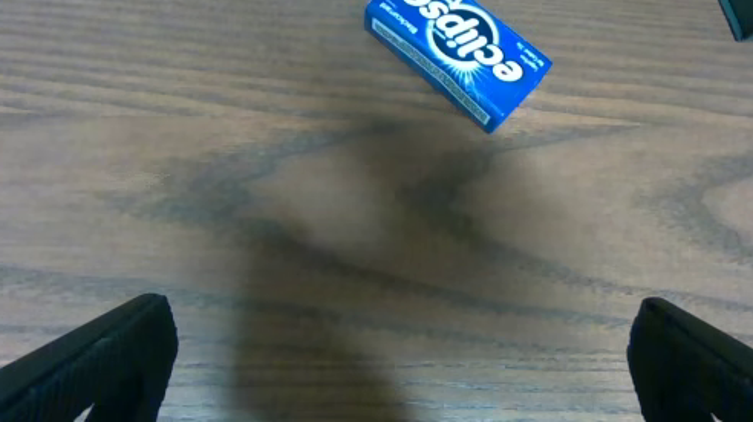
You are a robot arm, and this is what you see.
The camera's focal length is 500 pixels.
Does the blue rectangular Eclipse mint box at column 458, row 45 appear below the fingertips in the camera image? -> No.
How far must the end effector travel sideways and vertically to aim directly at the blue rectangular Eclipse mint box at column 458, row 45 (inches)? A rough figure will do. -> Right by 1 inch, then up by 1 inch.
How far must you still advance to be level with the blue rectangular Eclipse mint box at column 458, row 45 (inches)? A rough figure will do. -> 5 inches.
